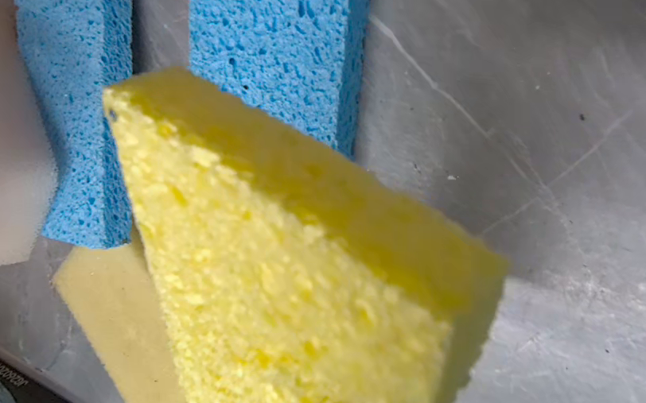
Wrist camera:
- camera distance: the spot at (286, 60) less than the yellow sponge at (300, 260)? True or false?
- False.
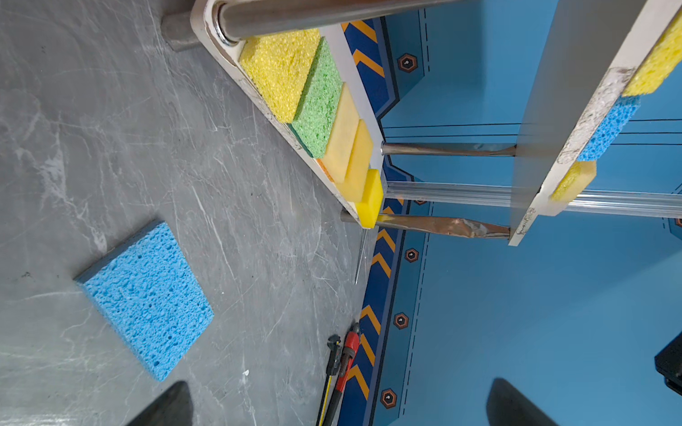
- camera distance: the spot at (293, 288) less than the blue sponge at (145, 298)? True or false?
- False.
